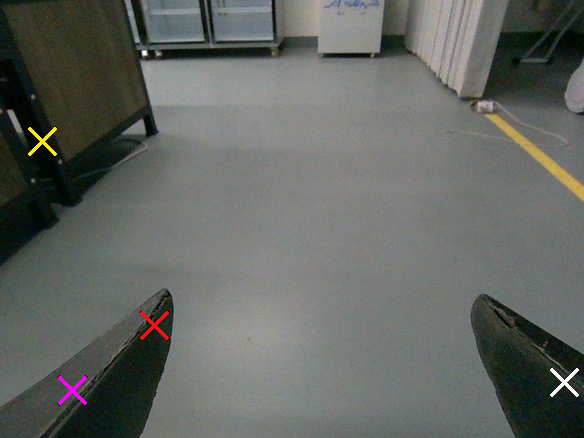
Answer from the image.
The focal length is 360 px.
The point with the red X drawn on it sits 8.5 centimetres from the camera.
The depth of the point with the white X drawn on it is 7.0 centimetres.
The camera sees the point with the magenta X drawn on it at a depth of 6.4 centimetres.
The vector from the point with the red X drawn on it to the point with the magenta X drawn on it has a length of 2.3 centimetres.
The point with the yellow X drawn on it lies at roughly 107.4 centimetres from the camera.
